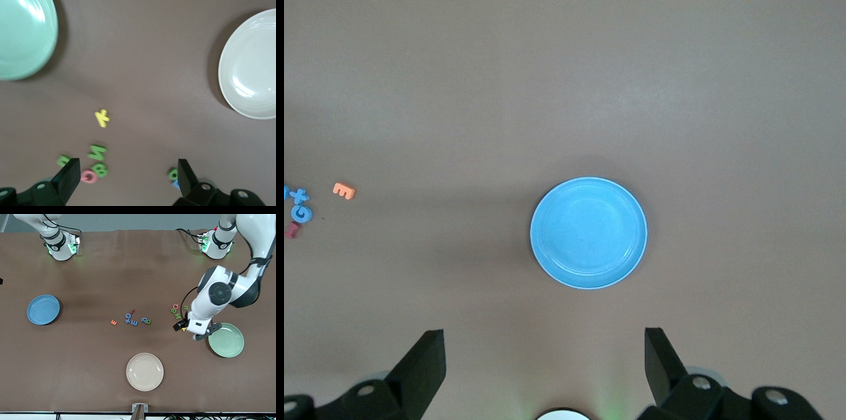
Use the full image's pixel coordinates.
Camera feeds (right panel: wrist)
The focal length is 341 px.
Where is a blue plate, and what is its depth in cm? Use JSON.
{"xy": [589, 233], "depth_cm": 59.2}
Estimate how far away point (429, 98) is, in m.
0.558
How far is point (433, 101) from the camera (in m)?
0.558
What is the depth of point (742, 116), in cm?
54.6
